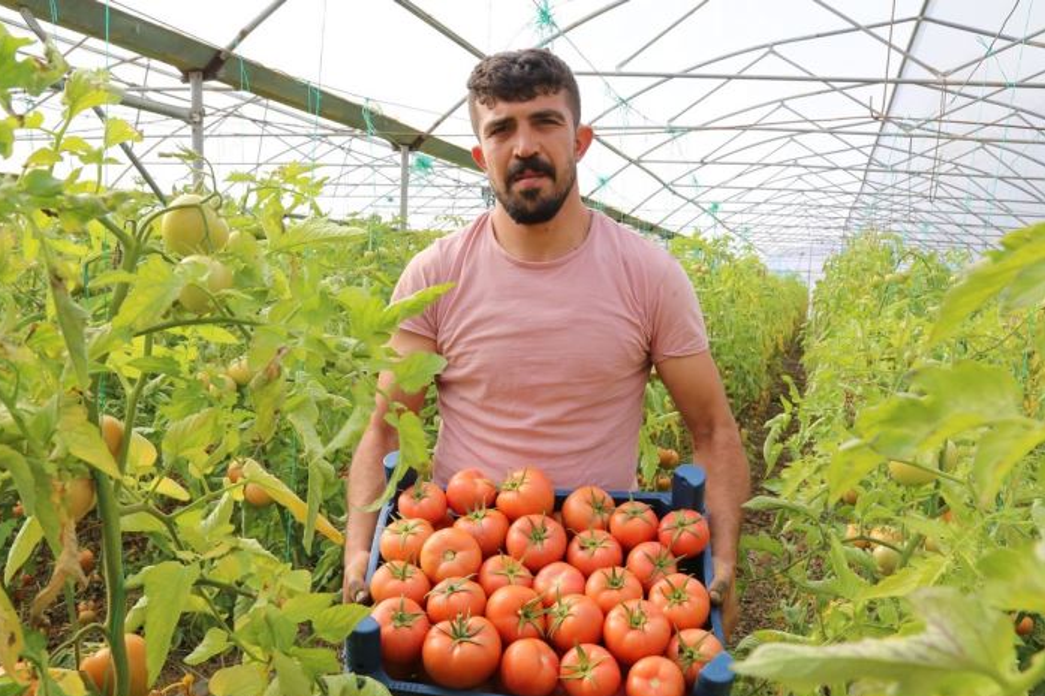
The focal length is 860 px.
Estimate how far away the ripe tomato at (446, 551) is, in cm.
146.0
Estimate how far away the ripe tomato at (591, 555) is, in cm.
150.5
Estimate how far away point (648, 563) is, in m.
1.481
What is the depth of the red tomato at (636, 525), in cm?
158.2
